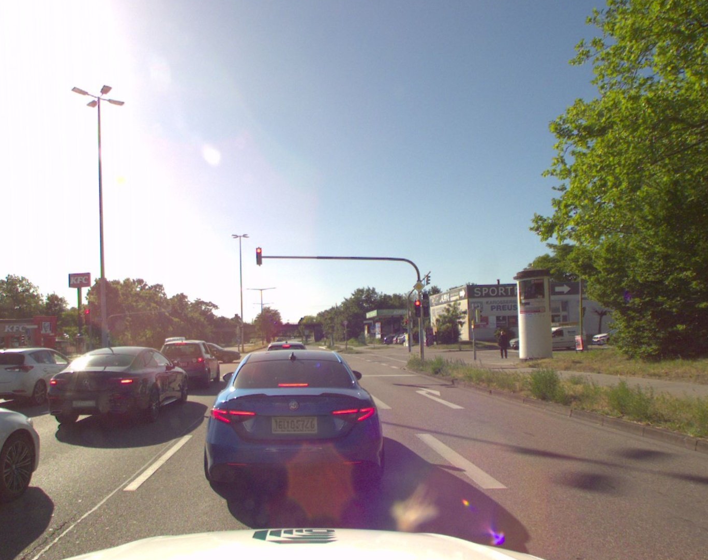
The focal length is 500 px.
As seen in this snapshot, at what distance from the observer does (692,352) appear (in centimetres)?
1535

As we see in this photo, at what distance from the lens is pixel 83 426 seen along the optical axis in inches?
326

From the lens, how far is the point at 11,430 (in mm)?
4294

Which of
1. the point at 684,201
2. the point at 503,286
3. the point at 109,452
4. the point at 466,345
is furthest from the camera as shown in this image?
the point at 503,286

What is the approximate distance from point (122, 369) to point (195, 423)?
1628 millimetres

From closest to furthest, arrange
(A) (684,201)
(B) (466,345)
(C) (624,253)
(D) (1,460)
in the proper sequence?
(D) (1,460) < (A) (684,201) < (C) (624,253) < (B) (466,345)

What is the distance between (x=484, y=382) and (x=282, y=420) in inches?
461

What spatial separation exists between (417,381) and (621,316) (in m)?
6.67

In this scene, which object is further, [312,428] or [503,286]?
[503,286]

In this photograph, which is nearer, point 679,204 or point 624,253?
point 679,204

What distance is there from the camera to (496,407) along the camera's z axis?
11.4 m

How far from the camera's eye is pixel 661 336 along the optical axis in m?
16.0

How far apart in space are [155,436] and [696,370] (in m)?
13.4

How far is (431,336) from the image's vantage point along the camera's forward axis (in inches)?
2237

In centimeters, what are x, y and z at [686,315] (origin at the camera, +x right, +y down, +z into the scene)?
(920, 109, 1560)

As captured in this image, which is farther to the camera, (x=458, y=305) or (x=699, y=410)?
(x=458, y=305)

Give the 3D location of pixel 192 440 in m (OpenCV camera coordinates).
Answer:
(-2.50, 2.41, 7.20)

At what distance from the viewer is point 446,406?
11488mm

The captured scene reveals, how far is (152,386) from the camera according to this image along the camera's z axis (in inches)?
339

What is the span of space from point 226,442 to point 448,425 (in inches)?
214

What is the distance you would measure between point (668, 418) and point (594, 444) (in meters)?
1.85

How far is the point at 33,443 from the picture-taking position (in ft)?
15.2

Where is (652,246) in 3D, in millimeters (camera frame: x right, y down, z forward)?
(7924, -788, 15104)
